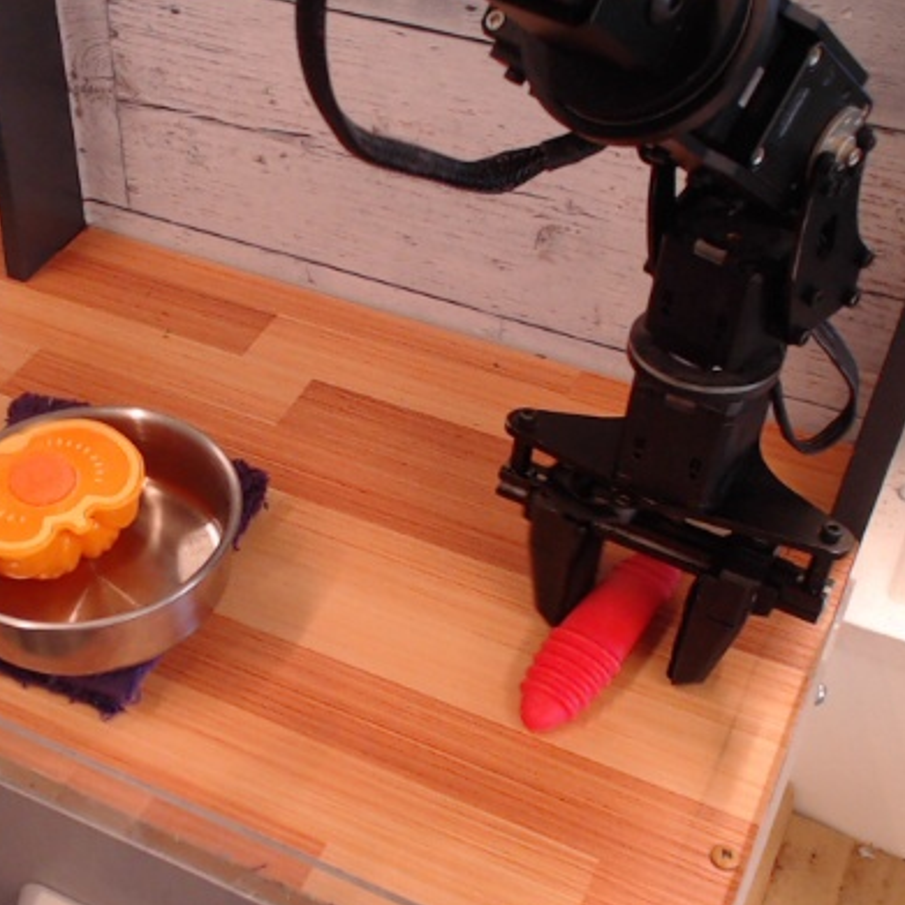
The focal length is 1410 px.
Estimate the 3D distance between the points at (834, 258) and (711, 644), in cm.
12.1
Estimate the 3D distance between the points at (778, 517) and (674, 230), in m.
0.091
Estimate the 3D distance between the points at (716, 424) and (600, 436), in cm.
4.9
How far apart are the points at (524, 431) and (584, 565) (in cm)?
5.9
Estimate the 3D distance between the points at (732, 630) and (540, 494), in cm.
6.8
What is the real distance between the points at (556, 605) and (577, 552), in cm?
1.9
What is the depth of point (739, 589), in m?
0.396
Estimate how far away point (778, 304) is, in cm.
35.4
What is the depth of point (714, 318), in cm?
35.5
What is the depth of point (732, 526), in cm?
39.1
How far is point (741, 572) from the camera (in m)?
0.397
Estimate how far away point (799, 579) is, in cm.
39.7
